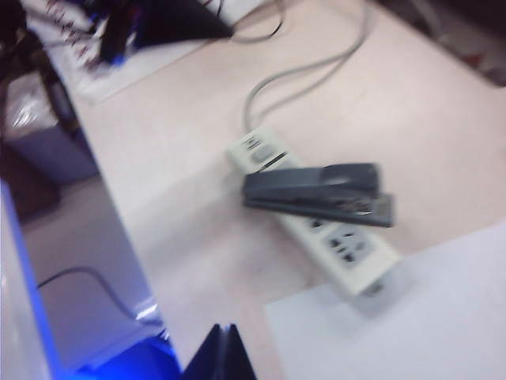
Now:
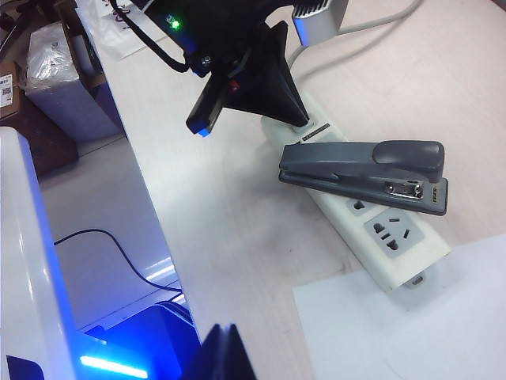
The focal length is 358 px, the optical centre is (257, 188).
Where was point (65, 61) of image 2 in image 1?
[42, 108]
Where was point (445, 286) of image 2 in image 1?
[399, 291]
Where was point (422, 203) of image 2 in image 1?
[371, 218]
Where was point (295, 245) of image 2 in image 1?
[264, 265]
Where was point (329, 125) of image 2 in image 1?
[285, 154]
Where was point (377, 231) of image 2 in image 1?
[334, 246]
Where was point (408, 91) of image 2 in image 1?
[356, 119]
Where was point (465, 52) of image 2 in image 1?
[404, 81]
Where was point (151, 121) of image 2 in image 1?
[125, 161]
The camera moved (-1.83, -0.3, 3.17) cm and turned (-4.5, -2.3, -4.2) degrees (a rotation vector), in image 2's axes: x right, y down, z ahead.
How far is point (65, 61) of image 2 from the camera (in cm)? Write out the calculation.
In image 1: (42, 108)
Lens distortion: small
With the camera's turn undone = (42, 108) rotated by (4.5, 2.3, 4.2) degrees = (64, 65)
Shift in y = 65 - 61 = 4 px, too small to triangulate
Depth by eye ≈ 99.2 cm
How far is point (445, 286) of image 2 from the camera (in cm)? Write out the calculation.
In image 1: (399, 291)
Lens distortion: small
With the camera's turn undone = (399, 291) rotated by (4.5, 2.3, 4.2) degrees = (406, 273)
Shift in x = 406 - 445 = -39 px
Pixels from centre = 406 - 257 = 149 px
Depth = (focal length * move right - pixels from centre * move ahead) / shift = (358 * (-1.83) - 149 * 3.17) / (-39) = (-655.14 - 472.33) / (-39) = -1127.47 / (-39) = 28.9 cm
